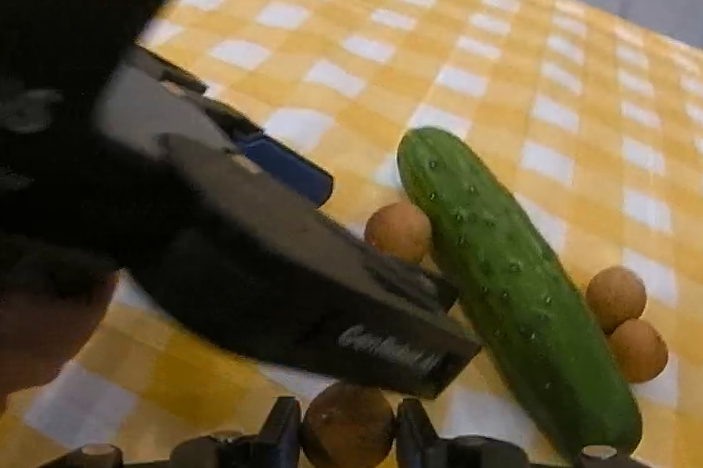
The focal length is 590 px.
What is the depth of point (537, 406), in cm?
18.2
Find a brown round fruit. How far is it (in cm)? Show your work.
Pixel: (347, 429)
Opposite edges: (304, 422), (392, 440)
Apparent span = √((392 − 304)² + (440 − 422)²) = 90 px
Actual span ≈ 1.9 cm
Depth = focal length × actual span ÷ apparent span = 590 × 1.9 ÷ 90 = 12.5 cm
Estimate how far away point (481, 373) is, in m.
0.202
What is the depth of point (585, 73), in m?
0.385
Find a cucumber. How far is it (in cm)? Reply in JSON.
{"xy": [548, 347], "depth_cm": 17.9}
